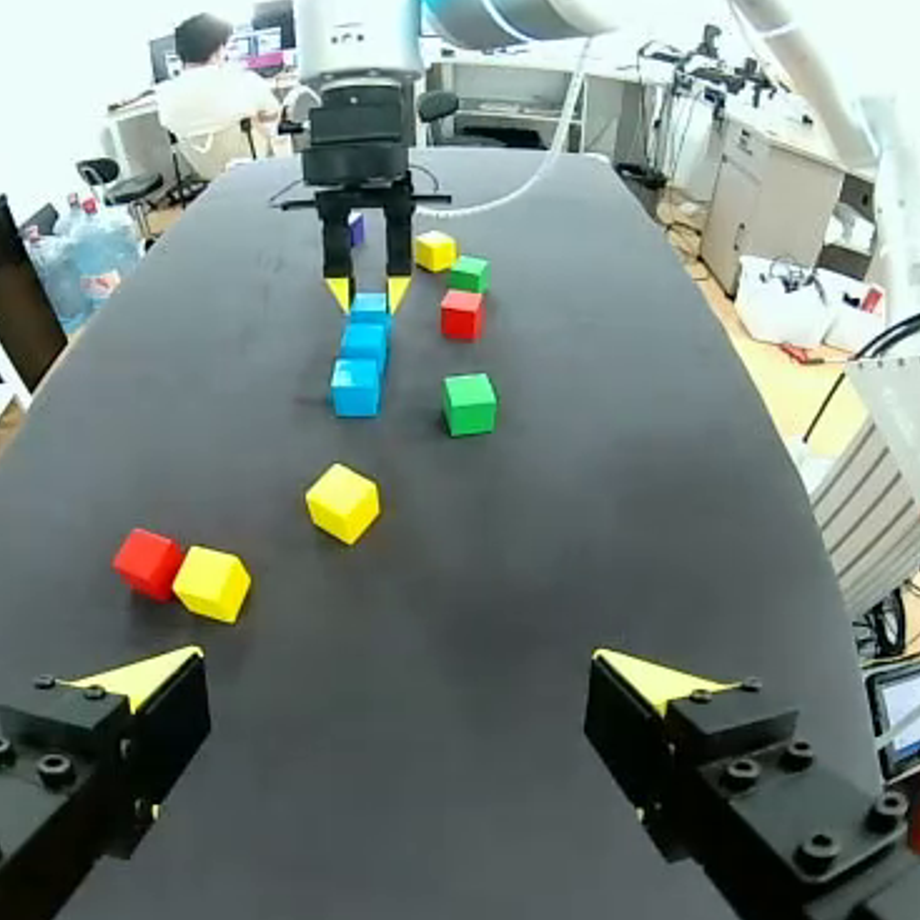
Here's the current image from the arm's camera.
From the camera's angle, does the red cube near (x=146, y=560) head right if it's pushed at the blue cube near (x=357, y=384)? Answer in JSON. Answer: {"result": "yes"}
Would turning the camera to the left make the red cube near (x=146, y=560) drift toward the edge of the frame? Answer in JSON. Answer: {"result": "no"}
